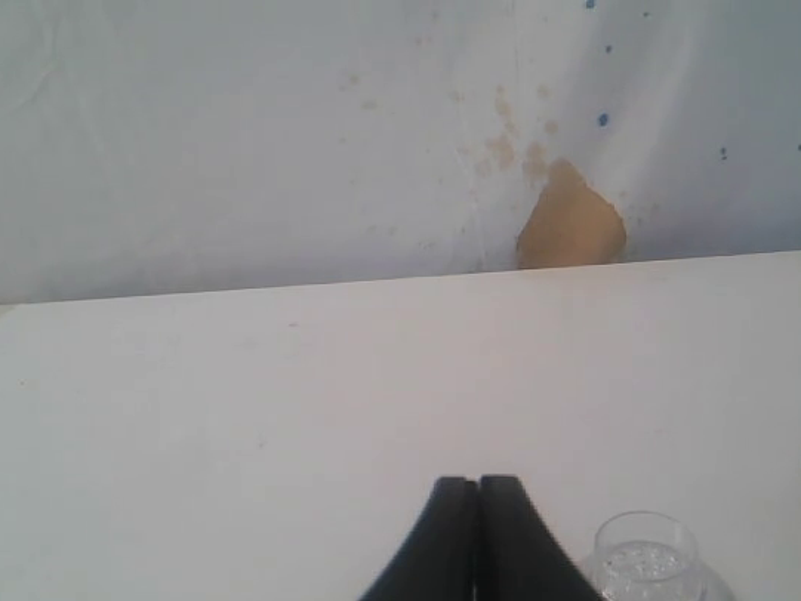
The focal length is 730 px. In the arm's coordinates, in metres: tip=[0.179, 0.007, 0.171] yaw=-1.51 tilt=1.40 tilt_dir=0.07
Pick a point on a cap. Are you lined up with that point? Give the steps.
Cap: pixel (662, 585)
Where the gripper would land if lowered vertically: below the image
Offset right in the image ≈ 0.063 m
Offset up in the image ≈ 0.111 m
Image right, in the arm's axes = (cos(yaw), sin(yaw)) = (cos(-1.51), sin(-1.51)) = (0.061, -0.998)
Image up, in the arm's axes = (-sin(yaw), cos(yaw)) = (0.998, 0.061)
Move = offset right × image right + offset up × image up = 0.063 × (0.061, -0.998) + 0.111 × (0.998, 0.061) = (0.115, -0.056) m
Goal = tip + move = (0.179, 0.007) + (0.115, -0.056) = (0.294, -0.049) m
Distance to move = √(0.115² + (-0.056)²) = 0.128 m
Lined up (within 0.02 m)? 0.128 ≥ 0.02, so no
